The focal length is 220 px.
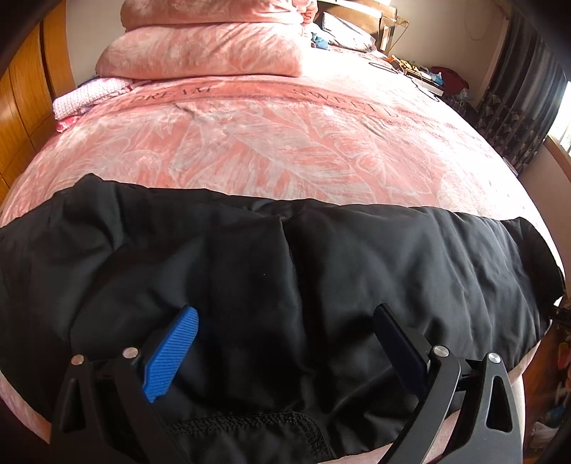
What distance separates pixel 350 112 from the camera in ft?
1.130

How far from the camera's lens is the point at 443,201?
250 millimetres

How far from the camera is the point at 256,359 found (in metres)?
0.106

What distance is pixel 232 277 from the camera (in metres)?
0.123

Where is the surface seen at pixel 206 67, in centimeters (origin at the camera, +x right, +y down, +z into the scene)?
(-19.5, -43.3, 38.7)

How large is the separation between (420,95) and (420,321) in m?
0.946

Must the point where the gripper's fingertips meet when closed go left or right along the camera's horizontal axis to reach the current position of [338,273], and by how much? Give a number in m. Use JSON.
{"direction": "right", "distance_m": 0.031}

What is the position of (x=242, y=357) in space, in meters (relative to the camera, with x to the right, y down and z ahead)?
(-0.023, 0.062, 0.106)

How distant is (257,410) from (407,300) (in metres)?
0.112

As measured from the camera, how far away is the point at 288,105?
32.5 cm

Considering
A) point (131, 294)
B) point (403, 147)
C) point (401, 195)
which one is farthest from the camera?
point (403, 147)

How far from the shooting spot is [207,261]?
0.416ft

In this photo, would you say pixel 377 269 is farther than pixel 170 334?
Yes

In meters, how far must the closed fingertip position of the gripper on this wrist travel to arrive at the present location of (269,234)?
0.041

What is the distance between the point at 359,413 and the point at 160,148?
0.339 meters

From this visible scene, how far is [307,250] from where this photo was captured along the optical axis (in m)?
0.131

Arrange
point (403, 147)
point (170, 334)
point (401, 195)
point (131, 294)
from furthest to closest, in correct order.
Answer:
point (403, 147)
point (401, 195)
point (131, 294)
point (170, 334)

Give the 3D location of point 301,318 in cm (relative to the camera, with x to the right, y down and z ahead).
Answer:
(0.9, 4.2, 11.5)

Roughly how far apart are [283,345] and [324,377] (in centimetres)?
2.9

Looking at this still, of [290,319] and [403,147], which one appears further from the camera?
[403,147]

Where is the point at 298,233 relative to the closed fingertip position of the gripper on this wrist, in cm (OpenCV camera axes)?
(0.9, -4.0, 0.7)

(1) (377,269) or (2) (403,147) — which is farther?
(2) (403,147)

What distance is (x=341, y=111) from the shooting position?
34.0cm

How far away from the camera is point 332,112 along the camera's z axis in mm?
332

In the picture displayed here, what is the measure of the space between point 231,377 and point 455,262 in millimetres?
194

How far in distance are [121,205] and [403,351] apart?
21.4 centimetres

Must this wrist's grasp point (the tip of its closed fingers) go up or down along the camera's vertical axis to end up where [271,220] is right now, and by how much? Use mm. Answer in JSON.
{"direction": "up", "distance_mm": 49}
